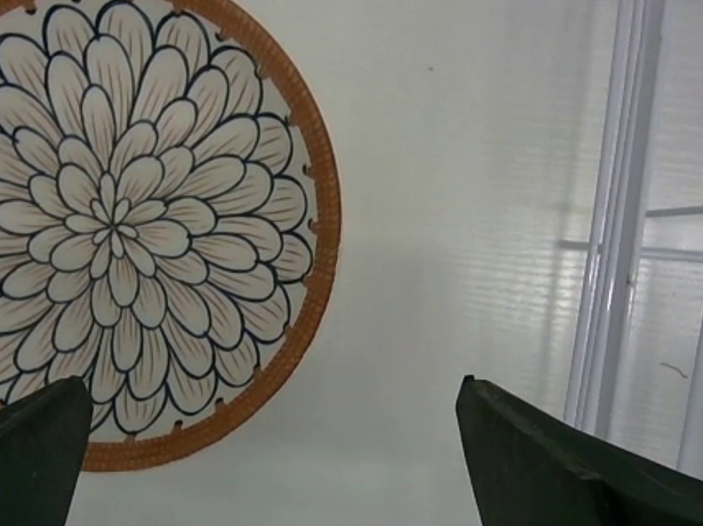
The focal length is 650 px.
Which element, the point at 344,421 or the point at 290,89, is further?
the point at 344,421

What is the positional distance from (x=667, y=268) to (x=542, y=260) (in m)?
0.049

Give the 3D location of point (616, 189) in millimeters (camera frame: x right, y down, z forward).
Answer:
(106, -29, 271)

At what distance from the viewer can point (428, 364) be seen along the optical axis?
27.7 centimetres

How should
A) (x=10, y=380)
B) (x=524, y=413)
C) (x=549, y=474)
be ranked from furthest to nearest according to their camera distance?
(x=10, y=380) → (x=524, y=413) → (x=549, y=474)

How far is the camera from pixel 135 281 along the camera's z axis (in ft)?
0.898

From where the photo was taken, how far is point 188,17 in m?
0.254

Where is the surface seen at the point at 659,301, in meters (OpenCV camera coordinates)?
(0.124, 0.016, 0.271)

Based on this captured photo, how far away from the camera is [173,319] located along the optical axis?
273 millimetres

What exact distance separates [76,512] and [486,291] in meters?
0.215

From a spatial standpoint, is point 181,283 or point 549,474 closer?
point 549,474

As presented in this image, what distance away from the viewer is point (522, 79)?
0.273 m

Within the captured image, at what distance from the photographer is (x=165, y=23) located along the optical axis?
25.9 centimetres

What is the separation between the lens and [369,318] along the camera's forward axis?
0.279 meters

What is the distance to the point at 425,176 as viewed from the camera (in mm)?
276

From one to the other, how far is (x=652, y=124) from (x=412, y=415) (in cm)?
15.2

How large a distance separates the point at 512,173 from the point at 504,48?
0.165 ft

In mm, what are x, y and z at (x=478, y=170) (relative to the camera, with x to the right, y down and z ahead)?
(52, -38, 275)

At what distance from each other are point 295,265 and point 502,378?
100 millimetres

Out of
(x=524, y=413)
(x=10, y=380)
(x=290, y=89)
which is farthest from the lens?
(x=10, y=380)

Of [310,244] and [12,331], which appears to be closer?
[310,244]

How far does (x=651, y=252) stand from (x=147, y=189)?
210 millimetres

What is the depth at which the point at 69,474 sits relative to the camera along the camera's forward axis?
0.423 ft
